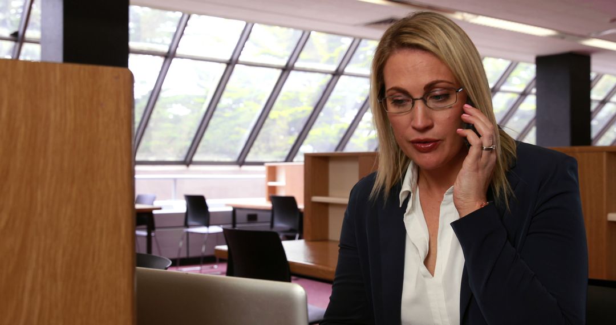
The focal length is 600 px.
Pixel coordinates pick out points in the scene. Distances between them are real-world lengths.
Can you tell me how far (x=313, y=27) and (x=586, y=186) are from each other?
535cm

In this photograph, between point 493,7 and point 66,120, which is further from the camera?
point 493,7

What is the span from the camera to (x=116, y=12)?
5047 mm

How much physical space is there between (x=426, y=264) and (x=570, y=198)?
13.0 inches

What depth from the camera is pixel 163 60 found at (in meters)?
7.85

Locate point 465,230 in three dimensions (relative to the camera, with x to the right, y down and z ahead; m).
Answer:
(0.29, 0.13, 1.12)

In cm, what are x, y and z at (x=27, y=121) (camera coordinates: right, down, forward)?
(-25, -4, 54)

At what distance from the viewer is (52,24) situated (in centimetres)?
497

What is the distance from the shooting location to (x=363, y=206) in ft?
4.69

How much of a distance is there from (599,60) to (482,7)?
5.14m

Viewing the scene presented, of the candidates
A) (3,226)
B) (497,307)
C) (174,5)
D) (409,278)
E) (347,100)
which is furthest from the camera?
(347,100)

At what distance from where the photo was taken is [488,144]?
3.77ft

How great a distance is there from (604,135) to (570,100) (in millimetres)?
5291

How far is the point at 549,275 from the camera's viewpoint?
1.07 m

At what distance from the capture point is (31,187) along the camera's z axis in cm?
53

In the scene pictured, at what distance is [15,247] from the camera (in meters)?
0.53

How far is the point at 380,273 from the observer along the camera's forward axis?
4.37 feet

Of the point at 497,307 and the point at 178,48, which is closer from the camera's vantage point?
the point at 497,307

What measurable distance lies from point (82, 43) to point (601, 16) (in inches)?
240

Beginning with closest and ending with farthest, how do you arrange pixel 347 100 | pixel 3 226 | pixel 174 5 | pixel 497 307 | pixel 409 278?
1. pixel 3 226
2. pixel 497 307
3. pixel 409 278
4. pixel 174 5
5. pixel 347 100

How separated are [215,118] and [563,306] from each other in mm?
7965

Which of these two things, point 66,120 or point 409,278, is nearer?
point 66,120

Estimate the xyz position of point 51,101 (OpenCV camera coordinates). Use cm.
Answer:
(-23, -5, 54)
